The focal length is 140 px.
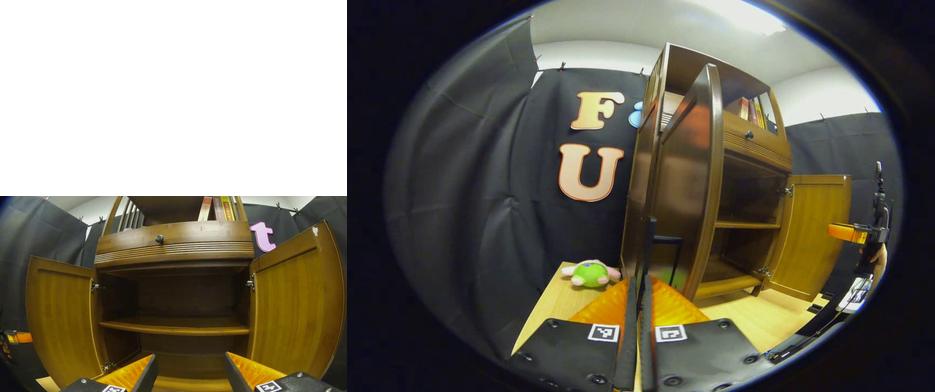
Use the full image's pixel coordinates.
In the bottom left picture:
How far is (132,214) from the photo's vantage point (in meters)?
0.782

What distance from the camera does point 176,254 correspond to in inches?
15.68

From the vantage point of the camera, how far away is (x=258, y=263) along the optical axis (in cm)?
31.3

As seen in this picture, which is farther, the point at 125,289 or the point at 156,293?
the point at 156,293

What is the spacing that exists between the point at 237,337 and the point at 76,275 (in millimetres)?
713

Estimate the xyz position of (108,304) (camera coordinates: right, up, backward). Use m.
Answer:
(-0.282, -0.053, -0.569)

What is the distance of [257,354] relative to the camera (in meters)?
0.314

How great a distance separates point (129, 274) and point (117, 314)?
233 mm

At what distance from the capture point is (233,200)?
51.3 cm

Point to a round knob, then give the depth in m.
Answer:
(159, 239), 0.389 m

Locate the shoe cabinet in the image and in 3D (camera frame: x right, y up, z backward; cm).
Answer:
(175, 303), at (1.1, -6.5, -81.5)

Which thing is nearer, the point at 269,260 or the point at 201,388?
the point at 269,260

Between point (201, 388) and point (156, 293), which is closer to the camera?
point (201, 388)

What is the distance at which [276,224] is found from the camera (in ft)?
2.539

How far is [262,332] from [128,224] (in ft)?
3.086

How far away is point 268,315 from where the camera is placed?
27.5 centimetres

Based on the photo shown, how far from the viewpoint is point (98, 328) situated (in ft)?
1.586

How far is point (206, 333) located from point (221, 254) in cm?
26.2

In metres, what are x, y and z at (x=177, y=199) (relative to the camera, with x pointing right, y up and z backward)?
(0.008, 0.670, -0.704)
